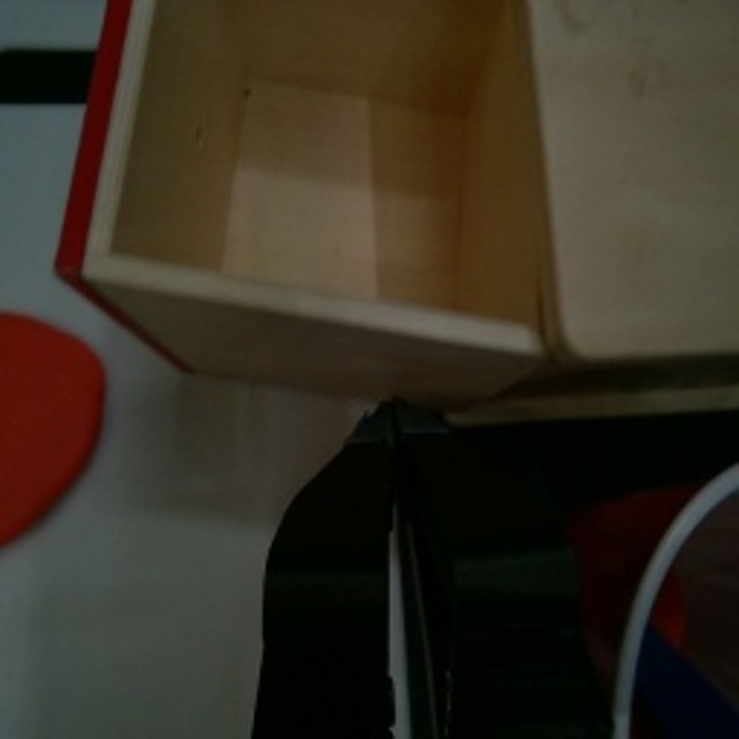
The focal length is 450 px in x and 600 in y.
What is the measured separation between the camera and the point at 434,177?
7.83 inches

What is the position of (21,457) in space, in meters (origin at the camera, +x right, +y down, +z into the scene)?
(-0.130, 0.025, 0.169)

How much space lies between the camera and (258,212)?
0.190m

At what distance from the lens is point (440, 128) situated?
0.666 ft

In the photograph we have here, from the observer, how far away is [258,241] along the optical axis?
18.8 cm

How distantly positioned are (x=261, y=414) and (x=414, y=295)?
0.074 meters

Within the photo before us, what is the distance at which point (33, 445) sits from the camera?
0.170m

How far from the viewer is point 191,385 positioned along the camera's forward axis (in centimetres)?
18.6

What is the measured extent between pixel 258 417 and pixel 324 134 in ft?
0.317

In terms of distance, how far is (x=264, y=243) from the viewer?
188 mm

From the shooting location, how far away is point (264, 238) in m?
0.188

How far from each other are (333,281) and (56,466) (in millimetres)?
119

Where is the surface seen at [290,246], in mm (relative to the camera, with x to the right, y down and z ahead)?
(-32, -39, 188)

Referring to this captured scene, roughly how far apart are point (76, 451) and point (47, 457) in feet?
0.033

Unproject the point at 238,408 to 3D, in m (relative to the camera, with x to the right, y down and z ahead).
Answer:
(-0.053, 0.012, 0.186)

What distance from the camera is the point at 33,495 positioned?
167mm
